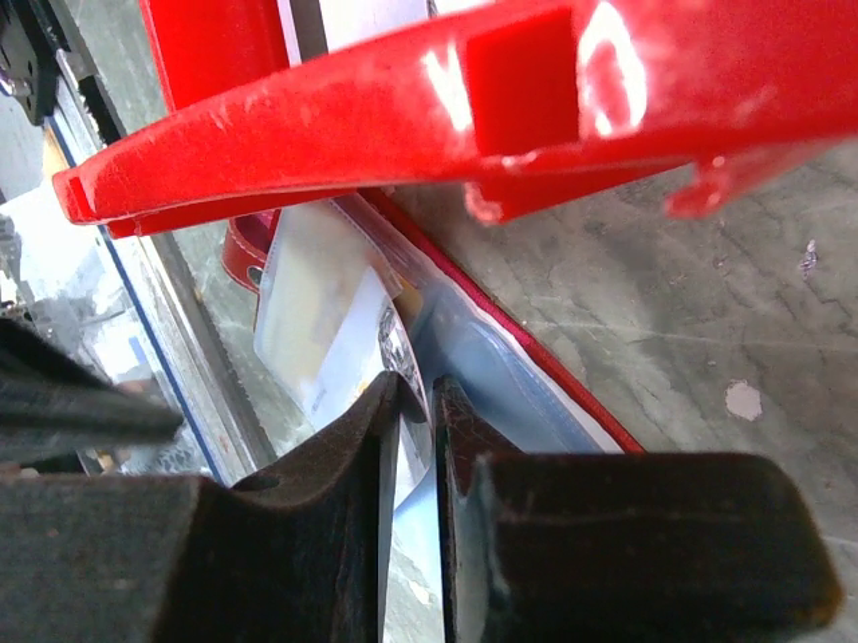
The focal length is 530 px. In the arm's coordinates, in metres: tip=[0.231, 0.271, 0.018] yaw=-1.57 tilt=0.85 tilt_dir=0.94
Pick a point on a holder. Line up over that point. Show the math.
Holder: pixel (543, 389)
Where the gripper would land: (428, 377)
Offset right in the image ≈ 0.034 m
Offset up in the image ≈ 0.008 m, ignoring height (the point only appears below the landing spot because of the viewpoint)
Image right, in the arm's axes = (cos(yaw), sin(yaw)) = (cos(-1.57), sin(-1.57)) = (0.001, -1.000)
Image up, in the arm's axes = (-sin(yaw), cos(yaw)) = (1.000, 0.001)
Move = offset right · image right + offset up · image up = 0.034 · (0.001, -1.000) + 0.008 · (1.000, 0.001) = (0.008, -0.034) m
New position = tip + move = (0.231, 0.271) + (0.008, -0.034) = (0.239, 0.237) m
Distance to move = √(0.008² + (-0.034)²) = 0.035 m
Lined up already (within 0.02 m)? 0.035 ≥ 0.02, so no
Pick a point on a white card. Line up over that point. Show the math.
White card: pixel (359, 344)
Where the gripper would land: (428, 377)
Offset right in the image ≈ -0.025 m
Offset up in the image ≈ 0.003 m
Image right, in the arm's axes = (cos(yaw), sin(yaw)) = (cos(-1.57), sin(-1.57)) = (0.001, -1.000)
Image up, in the arm's axes = (-sin(yaw), cos(yaw)) = (1.000, 0.001)
Move = offset right · image right + offset up · image up = -0.025 · (0.001, -1.000) + 0.003 · (1.000, 0.001) = (0.003, 0.025) m
New position = tip + move = (0.231, 0.271) + (0.003, 0.025) = (0.234, 0.296) m
Distance to move = √(0.003² + 0.025²) = 0.025 m
Lined up already (within 0.02 m)? 0.025 ≥ 0.02, so no
